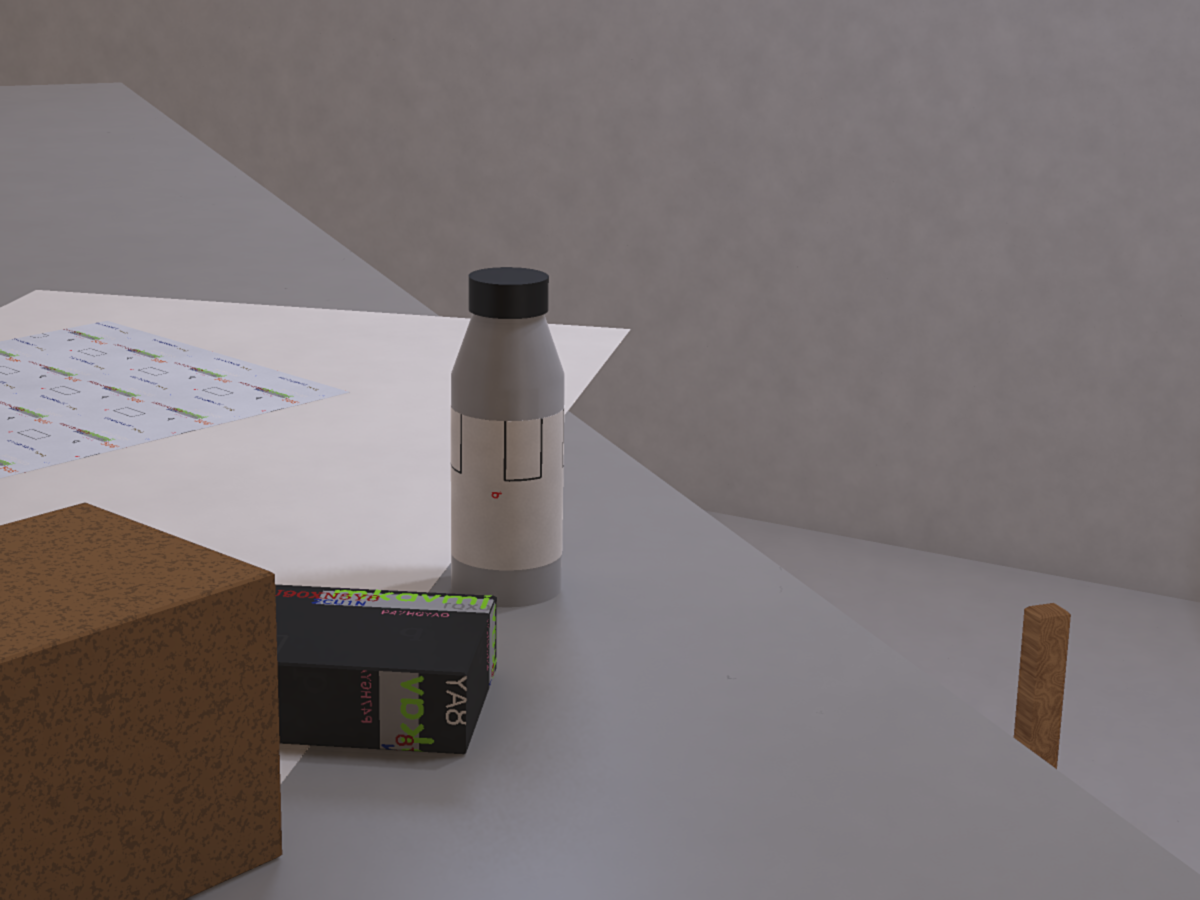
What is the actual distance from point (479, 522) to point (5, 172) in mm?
1007

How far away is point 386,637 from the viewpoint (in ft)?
2.337

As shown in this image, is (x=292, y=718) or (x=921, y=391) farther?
(x=921, y=391)

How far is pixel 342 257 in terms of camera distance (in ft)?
4.643

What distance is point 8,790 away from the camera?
546 mm

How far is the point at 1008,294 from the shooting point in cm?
336.9

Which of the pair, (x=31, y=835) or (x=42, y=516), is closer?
(x=31, y=835)

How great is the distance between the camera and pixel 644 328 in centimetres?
369.2

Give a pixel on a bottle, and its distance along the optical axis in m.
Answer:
(507, 443), 0.800 m

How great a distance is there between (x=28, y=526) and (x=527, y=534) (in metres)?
0.229

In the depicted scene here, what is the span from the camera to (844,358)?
352.9 centimetres

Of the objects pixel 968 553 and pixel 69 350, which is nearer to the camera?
pixel 69 350

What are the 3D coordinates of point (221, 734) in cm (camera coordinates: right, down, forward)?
(-10.5, 7.9, 59.7)

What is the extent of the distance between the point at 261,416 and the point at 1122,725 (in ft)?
6.799

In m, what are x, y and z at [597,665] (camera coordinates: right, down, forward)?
(-0.001, 0.077, 0.767)

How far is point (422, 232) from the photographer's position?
12.658 feet

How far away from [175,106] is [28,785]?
11.924 feet

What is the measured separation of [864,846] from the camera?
63.9 cm
